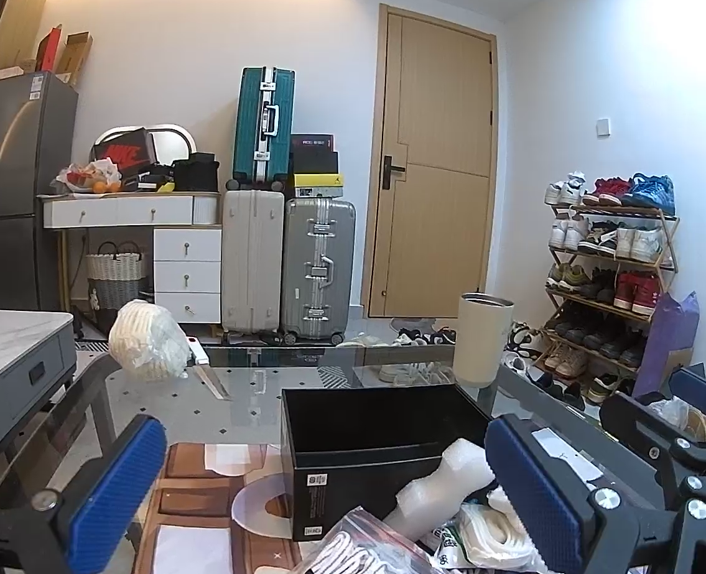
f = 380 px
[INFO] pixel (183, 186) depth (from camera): 1.69 m
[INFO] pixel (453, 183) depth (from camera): 2.49 m
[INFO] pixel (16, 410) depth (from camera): 0.56 m
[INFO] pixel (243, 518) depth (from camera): 0.25 m
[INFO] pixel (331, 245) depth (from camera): 1.85 m
